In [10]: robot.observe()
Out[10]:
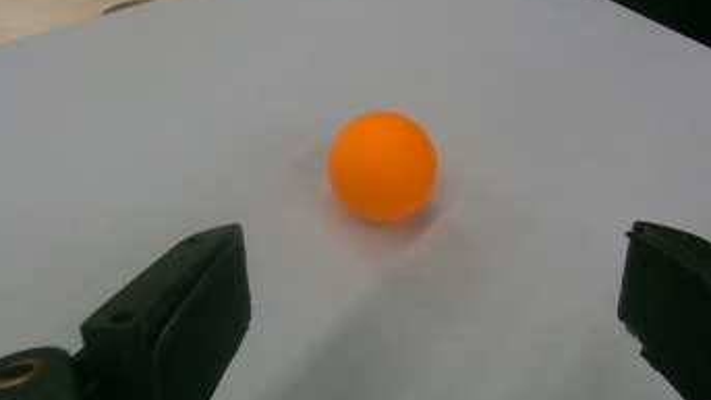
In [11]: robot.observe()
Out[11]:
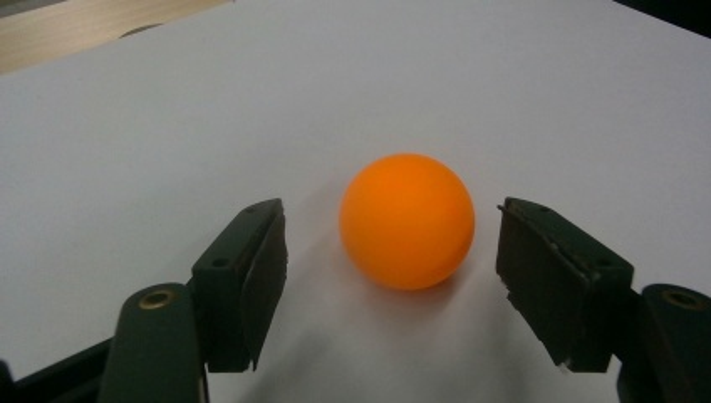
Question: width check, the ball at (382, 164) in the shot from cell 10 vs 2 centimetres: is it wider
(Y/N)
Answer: Y.

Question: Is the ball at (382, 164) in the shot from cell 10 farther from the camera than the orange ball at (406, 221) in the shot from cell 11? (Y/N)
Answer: Y.

